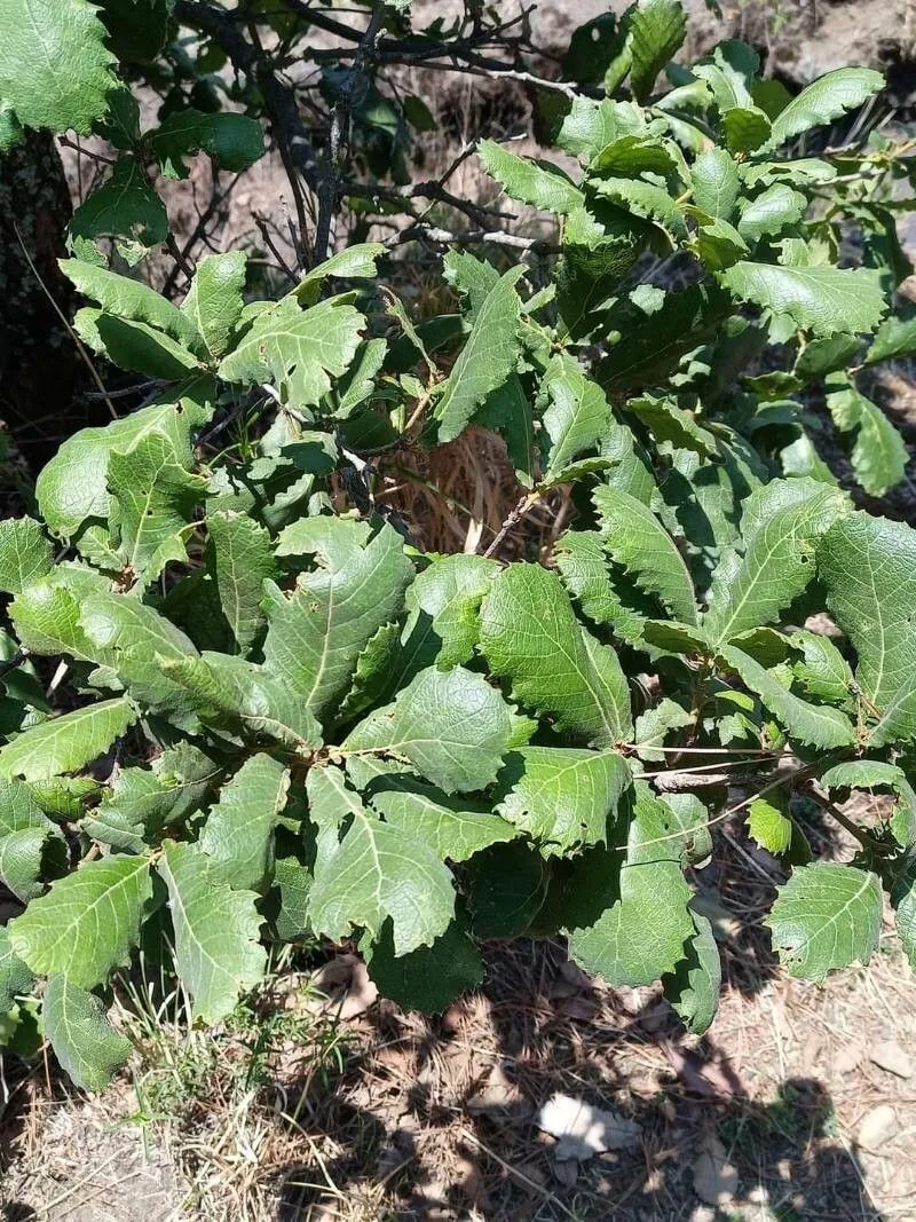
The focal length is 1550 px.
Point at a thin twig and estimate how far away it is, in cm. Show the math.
Pixel: (69, 326)
Endpoints: (13, 223), (115, 419)
Apparent size = sqrt((115 - 13)**2 + (419 - 223)**2) = 221 px
Actual size ~ 15.0 cm
Depth = focal length * actual size / apparent size = 1550 * 15.0 / 221 = 105.2 cm
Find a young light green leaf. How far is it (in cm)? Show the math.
Pixel: (332, 605)
Endpoints: (300, 695), (366, 522)
Apparent size = sqrt((366 - 300)**2 + (695 - 522)**2) = 185 px
Actual size ~ 8.8 cm
Depth = focal length * actual size / apparent size = 1550 * 8.8 / 185 = 73.7 cm
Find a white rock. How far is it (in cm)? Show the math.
Pixel: (585, 1128)
Endpoints: (537, 1117), (637, 1141)
Apparent size = sqrt((637 - 537)**2 + (1141 - 1117)**2) = 103 px
Actual size ~ 7.5 cm
Depth = focal length * actual size / apparent size = 1550 * 7.5 / 103 = 112.9 cm
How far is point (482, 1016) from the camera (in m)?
1.18
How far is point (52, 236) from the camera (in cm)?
102.4
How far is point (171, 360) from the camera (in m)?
0.79
